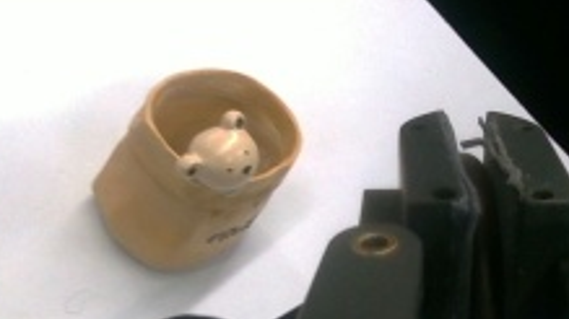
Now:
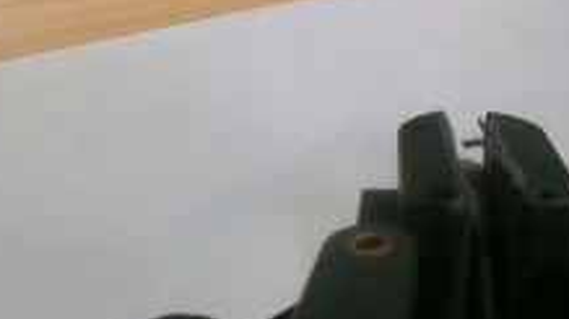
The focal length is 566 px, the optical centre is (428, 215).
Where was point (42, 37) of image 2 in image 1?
out of view
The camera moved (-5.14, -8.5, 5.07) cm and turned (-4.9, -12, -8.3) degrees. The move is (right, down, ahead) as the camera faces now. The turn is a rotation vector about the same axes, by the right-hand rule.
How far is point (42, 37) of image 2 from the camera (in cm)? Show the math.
Same point in image 1: out of view, so can't triangulate
Depth by eye ≈ 26.1 cm
